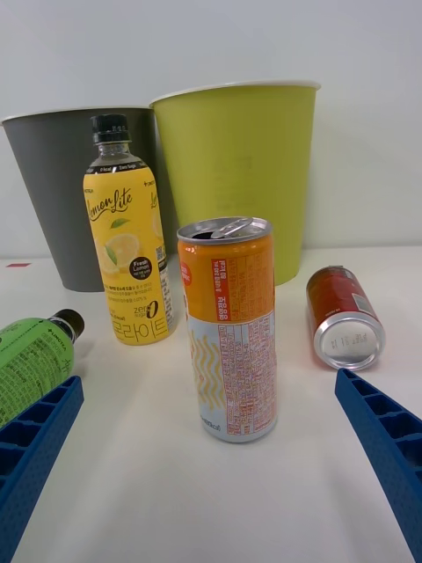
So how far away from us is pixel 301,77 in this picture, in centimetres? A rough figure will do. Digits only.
48
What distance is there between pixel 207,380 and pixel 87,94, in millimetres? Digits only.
511
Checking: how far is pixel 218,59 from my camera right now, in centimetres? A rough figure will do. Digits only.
48
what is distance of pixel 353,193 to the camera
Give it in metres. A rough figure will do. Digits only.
0.53
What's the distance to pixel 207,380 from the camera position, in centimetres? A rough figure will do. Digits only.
20
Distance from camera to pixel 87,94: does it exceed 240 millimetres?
yes
